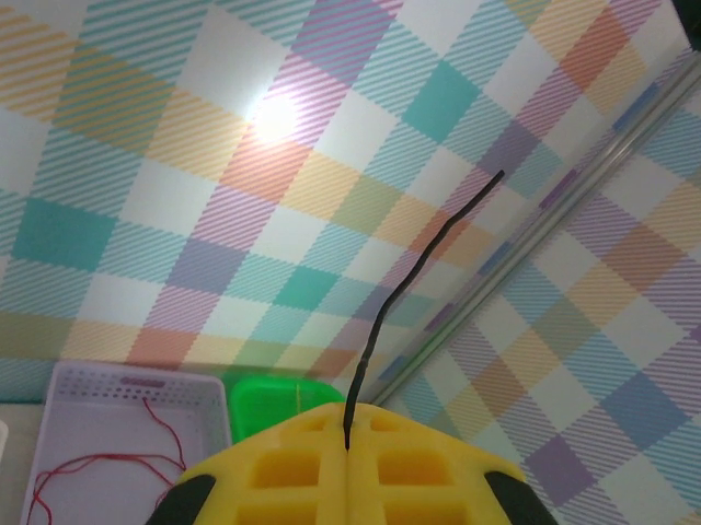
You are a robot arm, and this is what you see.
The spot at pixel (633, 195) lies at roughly 74 cm from the camera.
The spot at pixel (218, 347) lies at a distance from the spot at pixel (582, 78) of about 71 cm.
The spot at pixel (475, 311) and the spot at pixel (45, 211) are 77 cm apart.
